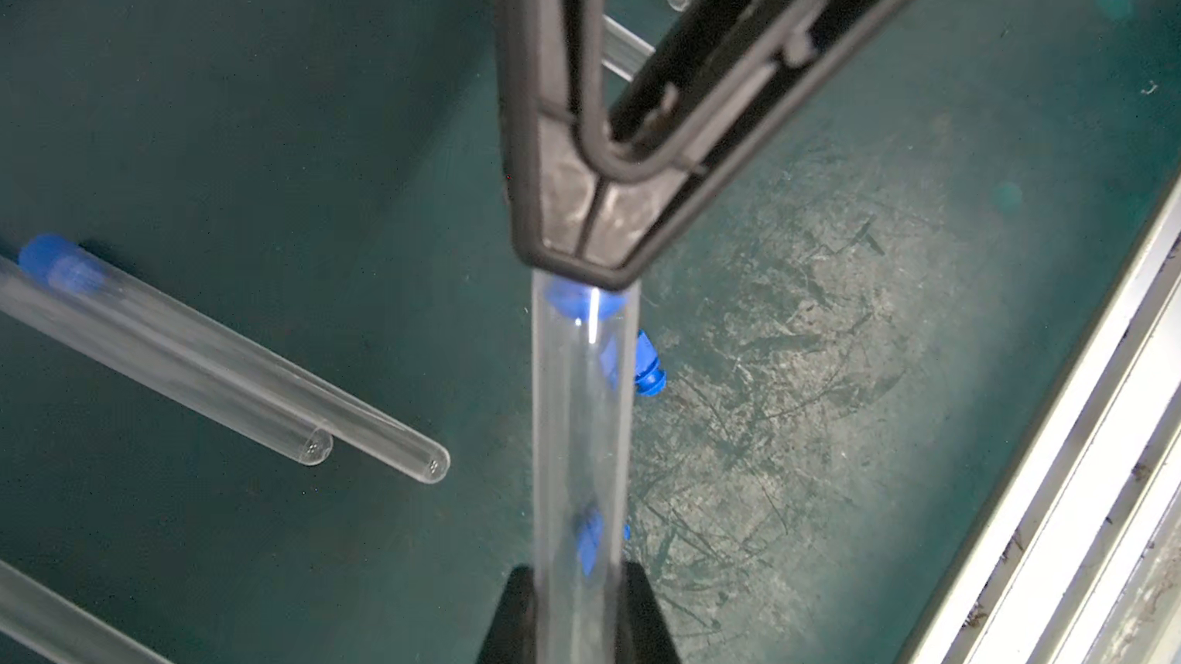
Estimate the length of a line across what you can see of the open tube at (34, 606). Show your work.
Physical size ≈ 2.0 cm
Opposite edges: (14, 640), (46, 587)
Size in the image = sqrt((46 - 14)^2 + (640 - 587)^2) = 62 px
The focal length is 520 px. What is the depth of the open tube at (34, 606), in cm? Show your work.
Distance = focal length * physical size / size in the image = 520 * 2.0 / 62 = 16.8 cm
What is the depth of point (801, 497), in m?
0.199
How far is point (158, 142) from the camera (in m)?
0.185
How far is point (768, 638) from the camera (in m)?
0.198
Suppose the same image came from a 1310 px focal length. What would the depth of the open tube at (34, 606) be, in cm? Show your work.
Distance = focal length * physical size / size in the image = 1310 * 2.0 / 62 = 42.3 cm
